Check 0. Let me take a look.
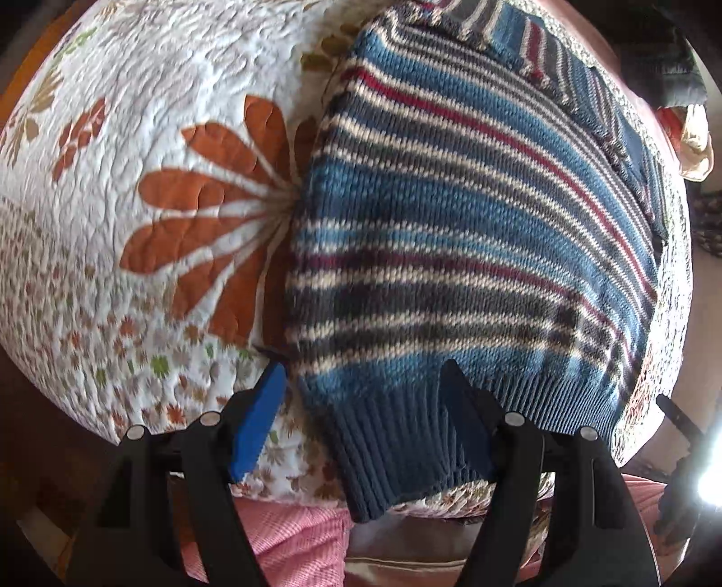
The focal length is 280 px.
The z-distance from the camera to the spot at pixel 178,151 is 130 millimetres.
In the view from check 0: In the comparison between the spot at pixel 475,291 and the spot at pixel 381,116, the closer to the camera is the spot at pixel 381,116.
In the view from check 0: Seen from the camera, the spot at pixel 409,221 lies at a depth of 155 millimetres.
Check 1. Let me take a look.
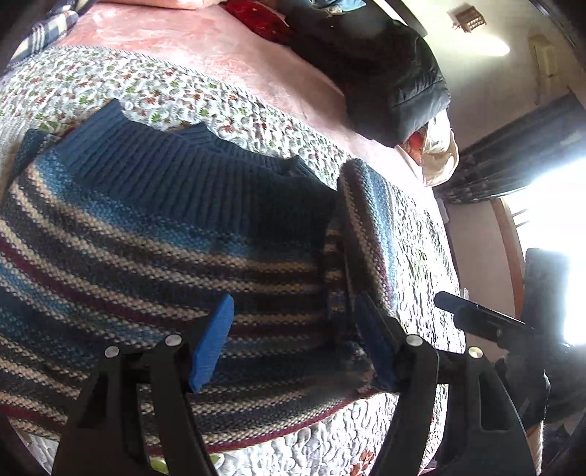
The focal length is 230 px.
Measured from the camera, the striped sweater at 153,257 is 127 millimetres away.
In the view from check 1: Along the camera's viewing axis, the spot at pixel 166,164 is 151 millimetres out.
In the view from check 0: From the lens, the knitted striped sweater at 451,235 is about 162 millimetres away.
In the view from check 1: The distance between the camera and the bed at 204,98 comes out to 226 millimetres.
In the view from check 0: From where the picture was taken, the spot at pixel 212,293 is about 147 millimetres away.
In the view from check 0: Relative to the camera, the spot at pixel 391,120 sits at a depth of 147 millimetres.
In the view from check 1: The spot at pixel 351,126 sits 467 millimetres from the camera.
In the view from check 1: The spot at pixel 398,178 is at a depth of 532 millimetres.
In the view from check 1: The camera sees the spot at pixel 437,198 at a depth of 1922 millimetres.
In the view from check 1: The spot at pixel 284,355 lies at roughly 153 millimetres from the camera.
